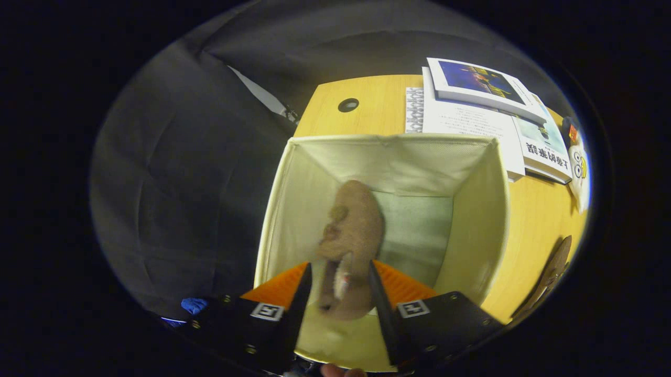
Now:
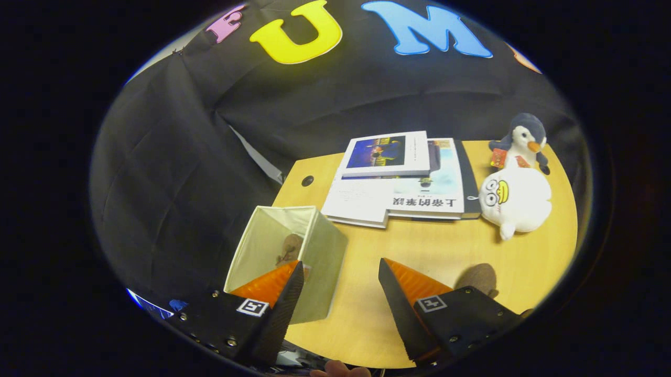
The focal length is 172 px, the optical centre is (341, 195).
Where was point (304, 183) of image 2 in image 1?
[342, 108]
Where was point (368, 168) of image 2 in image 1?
[483, 94]
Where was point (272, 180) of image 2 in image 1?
[277, 115]
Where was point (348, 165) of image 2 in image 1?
[448, 83]
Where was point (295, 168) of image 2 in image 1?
[321, 92]
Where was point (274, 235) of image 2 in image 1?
[330, 197]
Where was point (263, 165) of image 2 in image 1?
[267, 101]
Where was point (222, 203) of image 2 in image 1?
[216, 157]
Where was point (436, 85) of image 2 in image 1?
out of view
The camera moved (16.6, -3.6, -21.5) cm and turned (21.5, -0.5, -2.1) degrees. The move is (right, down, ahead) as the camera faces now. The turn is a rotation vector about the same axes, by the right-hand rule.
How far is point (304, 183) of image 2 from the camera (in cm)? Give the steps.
In image 1: (342, 108)
Lens distortion: too large to triangulate
Estimated depth ~ 67.5 cm
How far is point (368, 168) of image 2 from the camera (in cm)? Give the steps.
In image 1: (483, 94)
Lens distortion: too large to triangulate
Estimated depth ~ 40.8 cm
